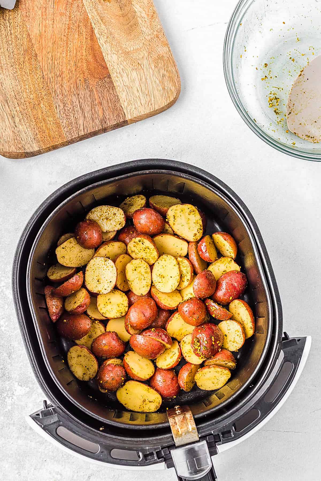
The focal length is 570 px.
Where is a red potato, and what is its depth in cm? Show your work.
Location: (243, 316)
Opposite edges: (234, 299), (252, 334)
Apparent size = √((252 − 234)² + (334 − 299)²) = 39 px
Real size ≈ 3.8 cm
Depth = focal length × real size / apparent size = 570 × 3.8 / 39 = 55.5 cm
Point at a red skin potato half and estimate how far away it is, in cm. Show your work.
Location: (206, 340)
Opposite edges: (201, 357), (212, 324)
Apparent size = √((212 − 201)² + (357 − 324)²) = 35 px
Real size ≈ 3.3 cm
Depth = focal length × real size / apparent size = 570 × 3.3 / 35 = 53.7 cm
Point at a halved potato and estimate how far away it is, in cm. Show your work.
Location: (139, 397)
Opposite edges: (117, 390), (160, 404)
Apparent size = √((160 − 117)² + (404 − 390)²) = 45 px
Real size ≈ 4.4 cm
Depth = focal length × real size / apparent size = 570 × 4.4 / 45 = 55.7 cm
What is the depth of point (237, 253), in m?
0.57
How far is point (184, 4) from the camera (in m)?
0.60
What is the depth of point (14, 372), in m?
0.59
